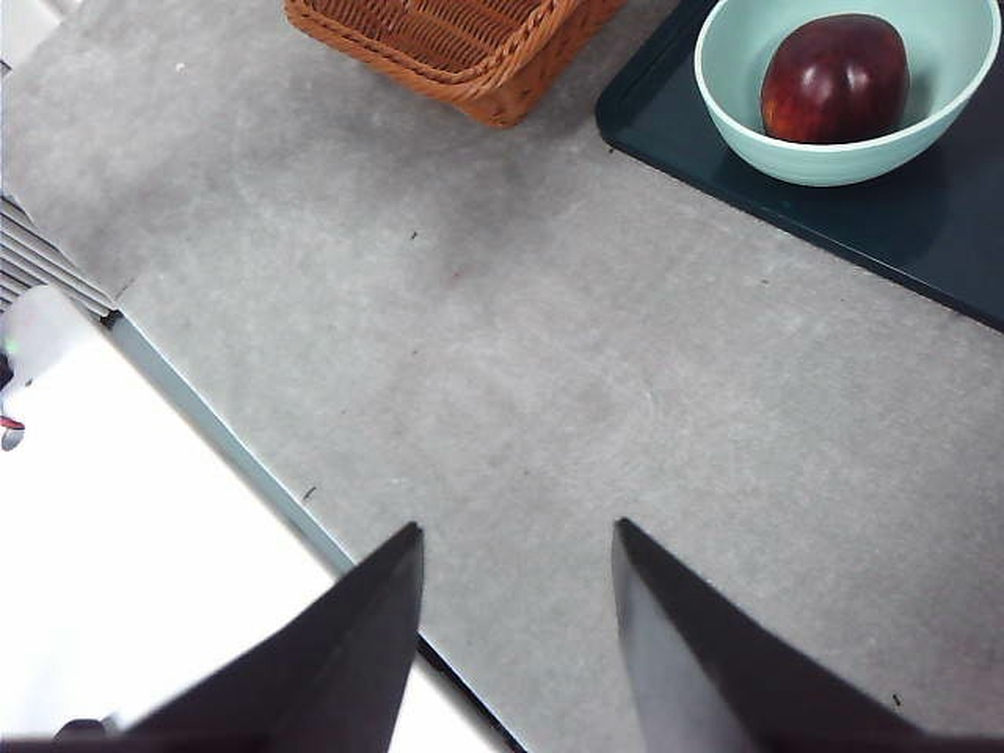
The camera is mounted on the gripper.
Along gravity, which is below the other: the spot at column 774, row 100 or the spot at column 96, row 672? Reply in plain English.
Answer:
It's the spot at column 96, row 672.
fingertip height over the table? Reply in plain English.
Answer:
The tips are 18.9 cm up.
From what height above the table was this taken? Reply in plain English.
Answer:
It's 30.8 cm up.
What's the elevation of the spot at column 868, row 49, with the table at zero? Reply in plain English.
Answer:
It's 5.9 cm up.
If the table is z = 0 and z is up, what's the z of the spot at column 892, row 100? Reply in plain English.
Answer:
Its height is 4.3 cm.
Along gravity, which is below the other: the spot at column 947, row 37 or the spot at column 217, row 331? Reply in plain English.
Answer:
The spot at column 217, row 331 is lower.
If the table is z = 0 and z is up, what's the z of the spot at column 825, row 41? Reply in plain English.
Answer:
Its height is 6.2 cm.
